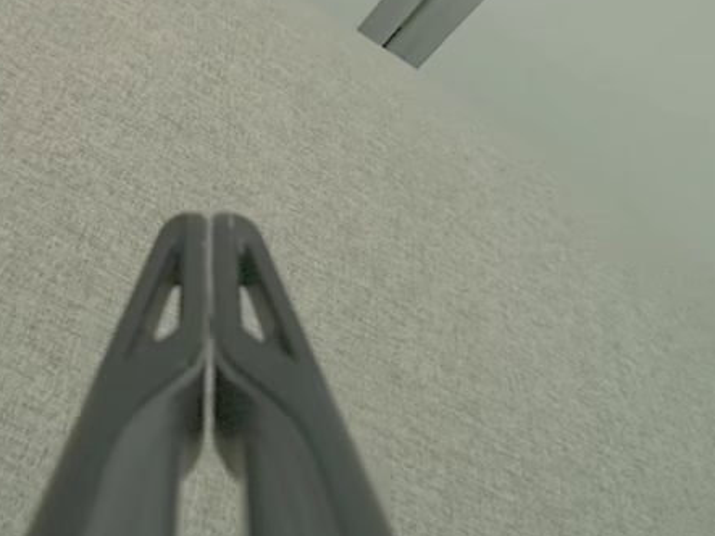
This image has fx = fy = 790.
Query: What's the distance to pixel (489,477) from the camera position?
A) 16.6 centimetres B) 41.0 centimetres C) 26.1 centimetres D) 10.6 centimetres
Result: C
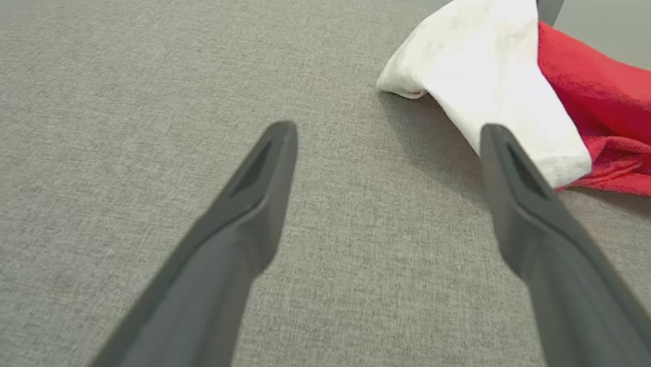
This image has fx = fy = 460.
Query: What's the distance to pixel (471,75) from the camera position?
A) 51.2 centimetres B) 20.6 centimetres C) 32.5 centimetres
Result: B
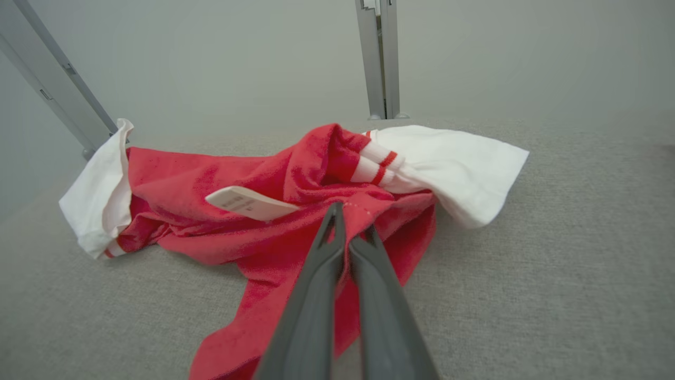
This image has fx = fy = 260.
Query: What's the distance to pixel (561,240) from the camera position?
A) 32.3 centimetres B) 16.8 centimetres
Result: B
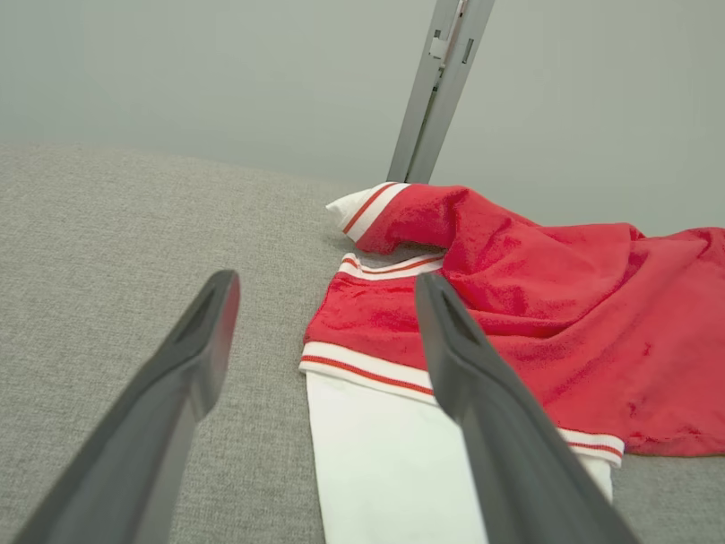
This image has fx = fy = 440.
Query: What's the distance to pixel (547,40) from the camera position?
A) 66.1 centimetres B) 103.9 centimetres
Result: A
